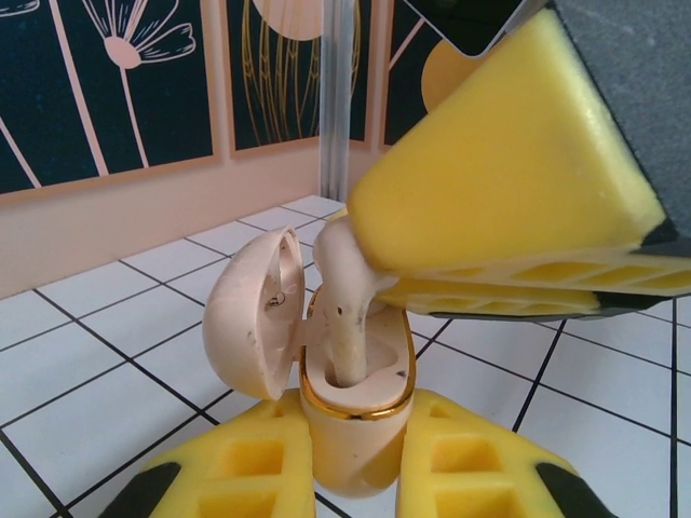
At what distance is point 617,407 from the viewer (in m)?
0.349

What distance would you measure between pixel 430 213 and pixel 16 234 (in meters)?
0.536

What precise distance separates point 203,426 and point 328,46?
678 millimetres

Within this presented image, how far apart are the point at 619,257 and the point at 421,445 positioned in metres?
0.040

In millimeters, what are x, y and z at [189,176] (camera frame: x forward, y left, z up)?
(609, 220, 122)

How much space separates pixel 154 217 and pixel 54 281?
144mm

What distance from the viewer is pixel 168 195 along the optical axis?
59.1 centimetres

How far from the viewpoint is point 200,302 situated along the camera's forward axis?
47.0 centimetres

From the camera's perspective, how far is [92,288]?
0.487 metres

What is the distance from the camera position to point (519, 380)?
375 millimetres

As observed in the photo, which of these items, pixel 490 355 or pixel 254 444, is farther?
pixel 490 355

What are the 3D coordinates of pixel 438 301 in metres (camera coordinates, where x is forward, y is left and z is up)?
(0.094, -0.021, -0.009)

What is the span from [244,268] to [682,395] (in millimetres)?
436

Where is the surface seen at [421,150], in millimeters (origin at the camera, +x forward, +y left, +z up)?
(61, -11, 16)

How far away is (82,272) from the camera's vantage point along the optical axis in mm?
522

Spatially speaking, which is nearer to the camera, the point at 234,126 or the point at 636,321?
the point at 636,321

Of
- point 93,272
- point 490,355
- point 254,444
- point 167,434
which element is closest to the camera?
point 254,444

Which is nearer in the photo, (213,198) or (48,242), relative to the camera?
(48,242)

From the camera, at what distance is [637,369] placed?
0.393m

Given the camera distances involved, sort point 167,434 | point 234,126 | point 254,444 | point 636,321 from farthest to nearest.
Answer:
1. point 234,126
2. point 636,321
3. point 167,434
4. point 254,444

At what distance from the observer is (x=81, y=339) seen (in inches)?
15.84

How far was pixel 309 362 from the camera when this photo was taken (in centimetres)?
8.0

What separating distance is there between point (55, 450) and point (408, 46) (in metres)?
0.711
